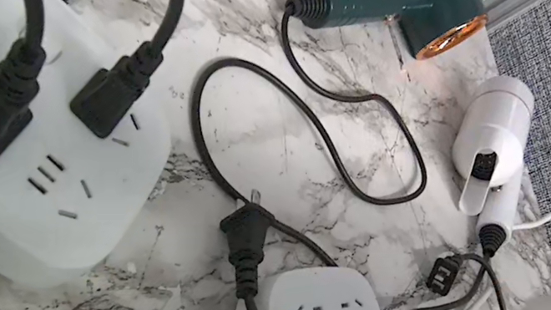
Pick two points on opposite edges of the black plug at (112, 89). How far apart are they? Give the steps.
Physical size: about 4.0 cm
Edges: (85, 124), (150, 42)
Apparent size = sqrt((150 - 85)^2 + (124 - 42)^2) = 105 px
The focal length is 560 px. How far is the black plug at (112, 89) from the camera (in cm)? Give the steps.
Depth = focal length * physical size / apparent size = 560 * 4.0 / 105 = 21.3 cm
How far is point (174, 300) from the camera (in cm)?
26.3
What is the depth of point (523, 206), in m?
0.67
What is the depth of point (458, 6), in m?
0.51
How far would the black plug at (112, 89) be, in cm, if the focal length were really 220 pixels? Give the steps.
Depth = focal length * physical size / apparent size = 220 * 4.0 / 105 = 8.4 cm
